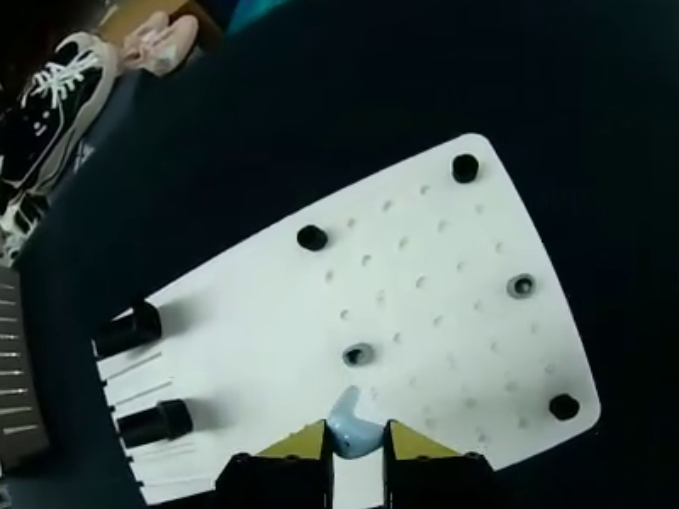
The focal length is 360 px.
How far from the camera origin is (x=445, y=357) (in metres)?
0.152

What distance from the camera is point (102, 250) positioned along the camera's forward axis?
0.809 feet

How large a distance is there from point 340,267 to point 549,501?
166 mm

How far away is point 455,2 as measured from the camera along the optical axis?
0.191 meters

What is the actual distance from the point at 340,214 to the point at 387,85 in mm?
85

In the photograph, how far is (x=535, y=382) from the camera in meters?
0.138

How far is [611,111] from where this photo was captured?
15.0 centimetres

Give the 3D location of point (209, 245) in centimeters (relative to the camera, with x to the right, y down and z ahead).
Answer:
(-7.9, -0.7, 21.0)

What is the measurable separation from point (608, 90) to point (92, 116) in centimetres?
68.0

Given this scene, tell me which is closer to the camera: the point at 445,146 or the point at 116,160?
the point at 445,146

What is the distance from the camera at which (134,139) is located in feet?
0.841

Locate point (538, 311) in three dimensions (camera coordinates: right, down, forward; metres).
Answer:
(0.090, 0.024, 0.143)

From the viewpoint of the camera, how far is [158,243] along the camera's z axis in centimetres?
22.5

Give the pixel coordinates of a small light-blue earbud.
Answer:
(348, 414)

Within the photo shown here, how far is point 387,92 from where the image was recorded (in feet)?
0.628

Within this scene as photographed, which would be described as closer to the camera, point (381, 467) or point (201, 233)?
point (381, 467)

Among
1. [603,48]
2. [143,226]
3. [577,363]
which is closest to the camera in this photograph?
[577,363]

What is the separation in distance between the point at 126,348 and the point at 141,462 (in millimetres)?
89
